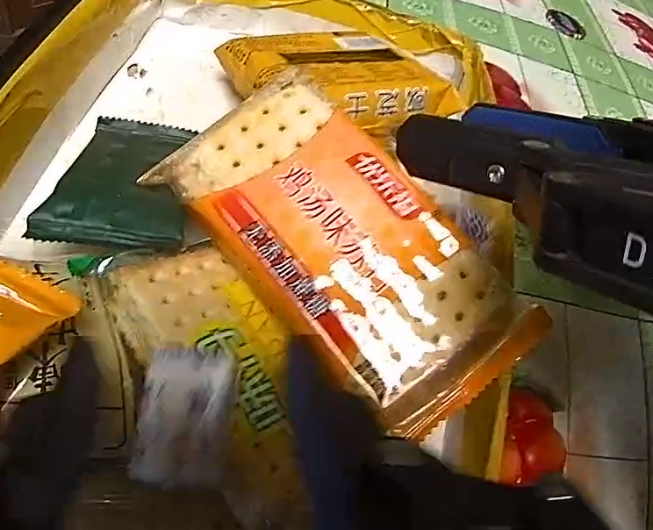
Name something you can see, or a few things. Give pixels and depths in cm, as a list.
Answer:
- gold tray (6,126): 16.9 cm

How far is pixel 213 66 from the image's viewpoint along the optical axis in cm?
26.2

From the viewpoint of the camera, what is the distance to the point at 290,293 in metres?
0.15

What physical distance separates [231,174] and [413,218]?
56 millimetres

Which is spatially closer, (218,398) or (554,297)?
(218,398)

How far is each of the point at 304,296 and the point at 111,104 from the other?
151 millimetres

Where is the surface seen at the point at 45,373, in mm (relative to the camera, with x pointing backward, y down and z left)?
(-125, 30, 71)

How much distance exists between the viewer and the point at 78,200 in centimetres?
16.4

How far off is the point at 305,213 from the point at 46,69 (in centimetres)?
12.5

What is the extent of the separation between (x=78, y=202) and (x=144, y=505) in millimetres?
100

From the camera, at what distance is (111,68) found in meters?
0.24

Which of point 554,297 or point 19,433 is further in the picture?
point 554,297

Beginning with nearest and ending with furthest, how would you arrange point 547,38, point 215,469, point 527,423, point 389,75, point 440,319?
point 215,469
point 440,319
point 527,423
point 389,75
point 547,38

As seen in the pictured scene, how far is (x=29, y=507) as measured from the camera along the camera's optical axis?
68 millimetres

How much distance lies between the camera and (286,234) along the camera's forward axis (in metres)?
0.15

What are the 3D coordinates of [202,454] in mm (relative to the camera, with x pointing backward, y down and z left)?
(-125, 47, 28)

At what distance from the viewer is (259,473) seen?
130mm

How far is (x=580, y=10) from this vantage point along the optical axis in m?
0.42
